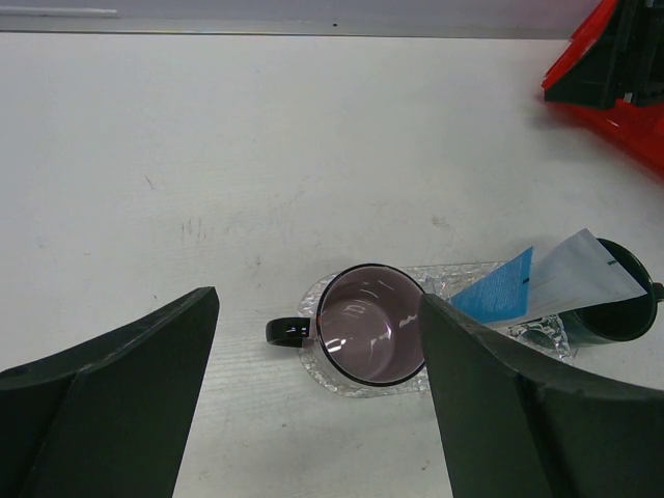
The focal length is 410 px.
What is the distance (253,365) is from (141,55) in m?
0.357

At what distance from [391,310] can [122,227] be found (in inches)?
10.13

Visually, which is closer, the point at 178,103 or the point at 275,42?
the point at 178,103

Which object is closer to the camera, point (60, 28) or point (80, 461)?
point (80, 461)

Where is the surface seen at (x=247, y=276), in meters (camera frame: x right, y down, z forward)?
(-0.077, 0.021, 0.380)

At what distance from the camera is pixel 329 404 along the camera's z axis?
353mm

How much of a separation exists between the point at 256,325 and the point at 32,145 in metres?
0.279

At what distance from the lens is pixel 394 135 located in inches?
18.22

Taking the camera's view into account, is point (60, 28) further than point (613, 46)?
Yes

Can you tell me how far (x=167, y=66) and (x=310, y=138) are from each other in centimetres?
17.7

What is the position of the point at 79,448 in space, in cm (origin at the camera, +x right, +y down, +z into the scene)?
(-4.3, 3.4, 7.0)

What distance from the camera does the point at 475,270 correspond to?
16.48 inches

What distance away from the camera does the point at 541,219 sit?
45.6cm

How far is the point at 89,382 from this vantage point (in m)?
0.072

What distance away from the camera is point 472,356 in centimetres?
9.2

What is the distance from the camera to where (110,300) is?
0.353 meters

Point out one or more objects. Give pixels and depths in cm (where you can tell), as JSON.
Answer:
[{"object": "tray", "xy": [310, 301]}, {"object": "blue tube", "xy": [496, 296], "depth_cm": 27.3}]

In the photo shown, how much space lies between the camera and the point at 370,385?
0.899 ft
